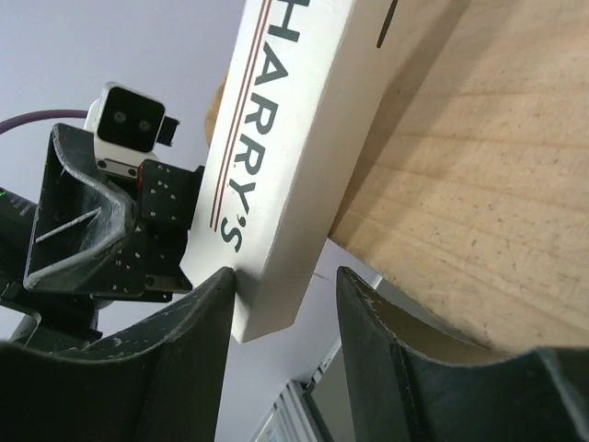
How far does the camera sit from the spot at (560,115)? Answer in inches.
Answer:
3.4 inches
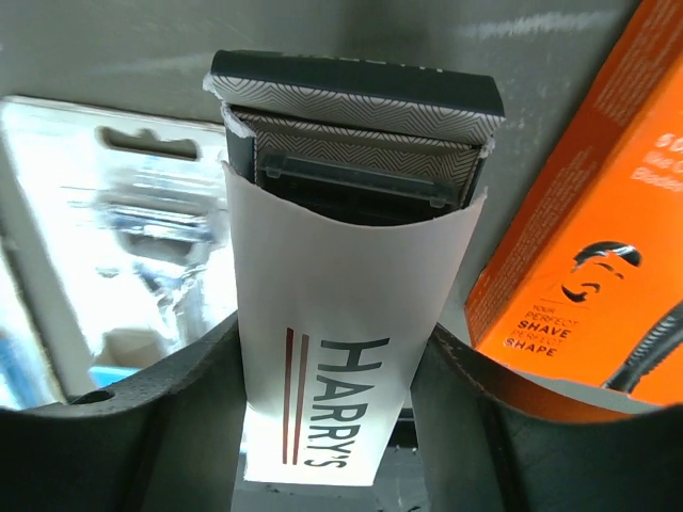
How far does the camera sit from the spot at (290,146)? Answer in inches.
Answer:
3.4 inches
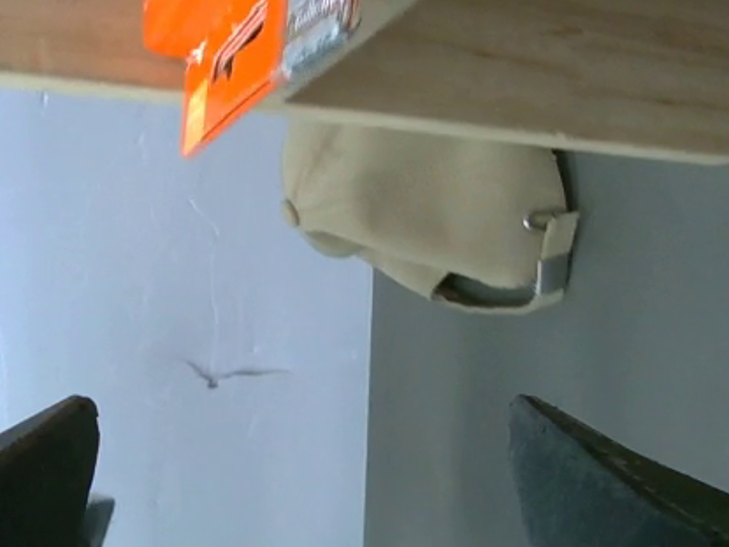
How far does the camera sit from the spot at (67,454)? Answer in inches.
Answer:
4.9 inches
